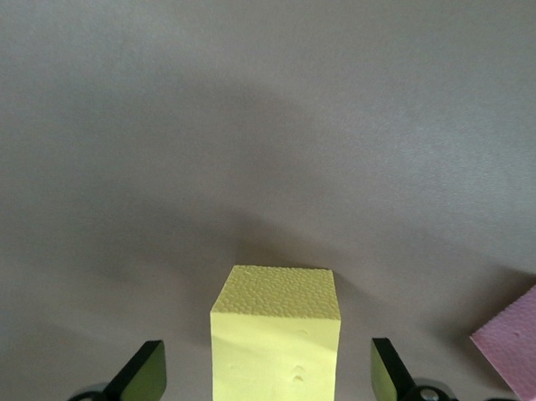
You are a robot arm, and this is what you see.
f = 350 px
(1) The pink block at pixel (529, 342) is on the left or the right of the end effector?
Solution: right
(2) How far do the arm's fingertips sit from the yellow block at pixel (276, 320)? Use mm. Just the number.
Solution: 13
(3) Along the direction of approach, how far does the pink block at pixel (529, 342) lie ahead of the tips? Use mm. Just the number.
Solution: 25
